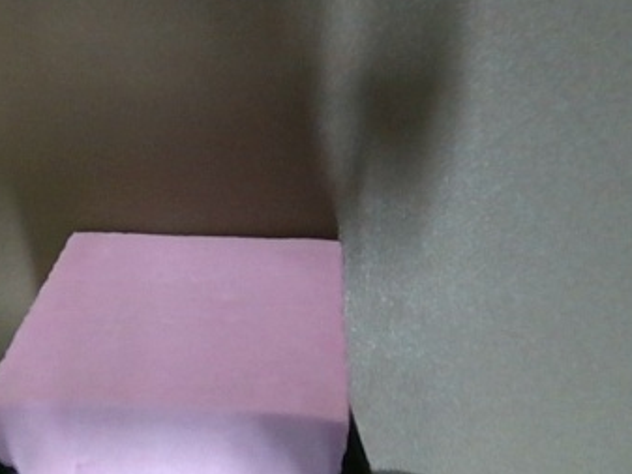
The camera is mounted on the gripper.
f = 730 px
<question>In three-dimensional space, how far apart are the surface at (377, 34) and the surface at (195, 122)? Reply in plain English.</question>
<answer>About 4.4 cm apart.</answer>
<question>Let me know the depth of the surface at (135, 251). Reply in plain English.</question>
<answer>Depth: 16.1 cm.</answer>
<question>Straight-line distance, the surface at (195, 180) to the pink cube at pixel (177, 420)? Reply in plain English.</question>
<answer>Best guess: 6.4 cm.</answer>
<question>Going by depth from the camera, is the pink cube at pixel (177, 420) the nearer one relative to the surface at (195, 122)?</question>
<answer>Yes</answer>
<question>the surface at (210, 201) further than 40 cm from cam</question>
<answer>No</answer>
